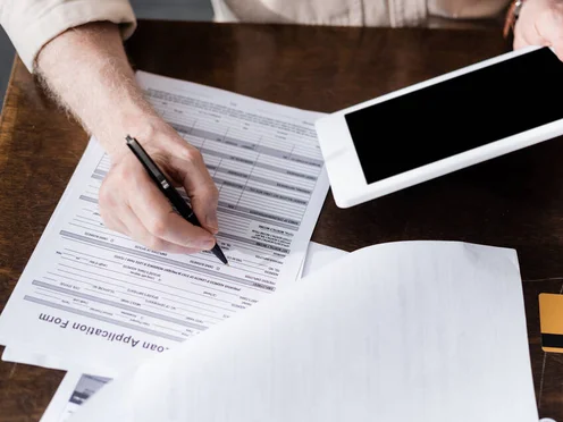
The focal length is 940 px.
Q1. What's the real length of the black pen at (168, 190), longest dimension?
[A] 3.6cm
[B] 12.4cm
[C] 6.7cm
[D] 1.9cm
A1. B

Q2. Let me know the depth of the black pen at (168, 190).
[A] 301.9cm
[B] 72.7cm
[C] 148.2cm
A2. B

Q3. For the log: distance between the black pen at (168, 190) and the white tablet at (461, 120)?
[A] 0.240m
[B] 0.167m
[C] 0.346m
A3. A

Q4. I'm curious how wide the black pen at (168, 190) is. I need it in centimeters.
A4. 0.9cm

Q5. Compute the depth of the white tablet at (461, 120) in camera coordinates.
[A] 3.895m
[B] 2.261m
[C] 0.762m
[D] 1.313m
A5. C

